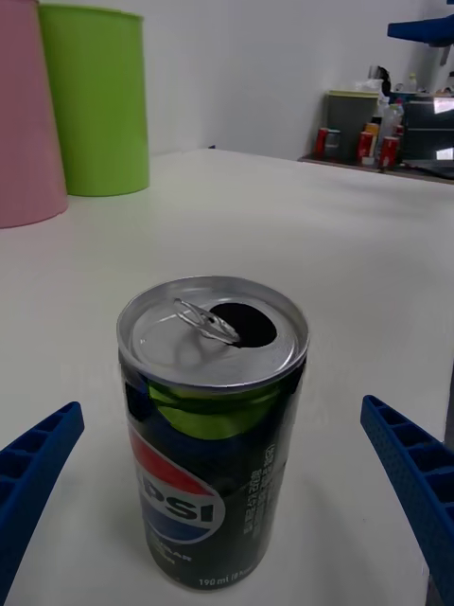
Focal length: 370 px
**how wide would u say the small aluminum can seen at 213,430 is**
5cm

**What's your best estimate of how long the small aluminum can seen at 213,430 is?**
11cm

